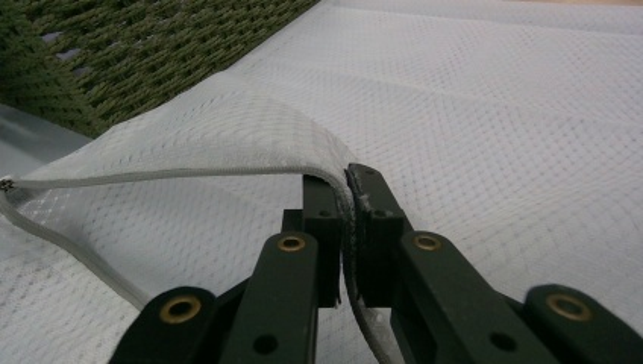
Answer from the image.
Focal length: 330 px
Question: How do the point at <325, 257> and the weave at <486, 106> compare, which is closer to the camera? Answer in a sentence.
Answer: It looks like the point at <325, 257> is nearer.

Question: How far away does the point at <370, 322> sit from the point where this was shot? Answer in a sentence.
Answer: The camera is 3.5 inches from the point at <370, 322>.

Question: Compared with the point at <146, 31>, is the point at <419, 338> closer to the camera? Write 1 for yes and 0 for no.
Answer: 1

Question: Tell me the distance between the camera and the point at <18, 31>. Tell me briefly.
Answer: 8.1 inches from the camera.

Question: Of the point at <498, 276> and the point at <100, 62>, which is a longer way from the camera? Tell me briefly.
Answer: The point at <100, 62>, I'd say.

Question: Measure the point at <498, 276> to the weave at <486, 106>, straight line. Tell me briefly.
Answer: Roughly 5.1 inches.

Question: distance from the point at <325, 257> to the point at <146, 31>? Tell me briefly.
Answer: 9.8 inches or so.

